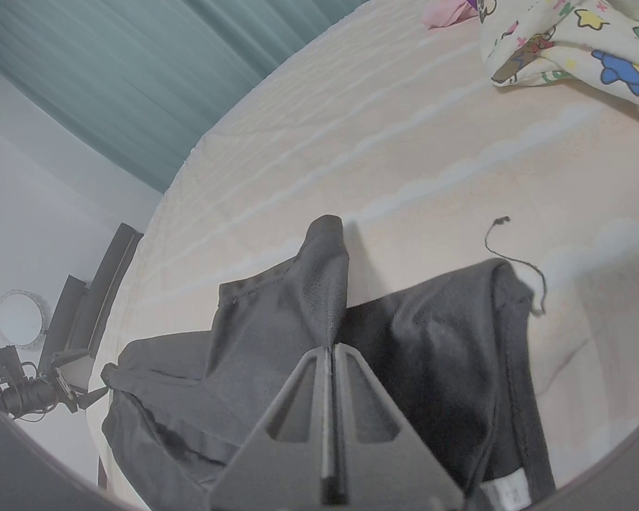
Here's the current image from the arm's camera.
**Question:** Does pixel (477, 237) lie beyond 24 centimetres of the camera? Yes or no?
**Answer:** No

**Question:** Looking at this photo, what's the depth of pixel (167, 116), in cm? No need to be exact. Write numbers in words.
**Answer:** One hundred thirty-nine centimetres

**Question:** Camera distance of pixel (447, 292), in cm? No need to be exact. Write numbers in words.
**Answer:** Nine centimetres

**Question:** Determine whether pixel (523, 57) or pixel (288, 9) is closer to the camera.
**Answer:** Pixel (523, 57)

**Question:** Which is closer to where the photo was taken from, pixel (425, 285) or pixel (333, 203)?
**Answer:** Pixel (425, 285)

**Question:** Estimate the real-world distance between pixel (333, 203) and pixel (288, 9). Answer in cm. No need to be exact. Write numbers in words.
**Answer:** One hundred thirty-four centimetres

